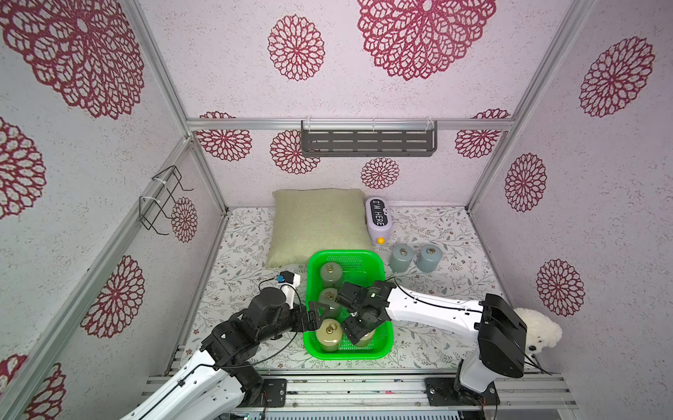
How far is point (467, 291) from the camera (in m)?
0.968
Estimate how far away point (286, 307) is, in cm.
64.9
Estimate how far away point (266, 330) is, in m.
0.562
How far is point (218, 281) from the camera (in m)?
0.994
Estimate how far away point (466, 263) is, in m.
1.049
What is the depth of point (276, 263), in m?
0.957
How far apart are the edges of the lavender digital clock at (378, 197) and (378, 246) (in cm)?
22.0
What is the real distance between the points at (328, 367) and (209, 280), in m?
0.553
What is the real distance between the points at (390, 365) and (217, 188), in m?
1.004
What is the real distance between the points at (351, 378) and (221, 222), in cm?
90.2
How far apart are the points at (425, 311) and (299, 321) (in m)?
0.288
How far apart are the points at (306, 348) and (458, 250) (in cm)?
73.4
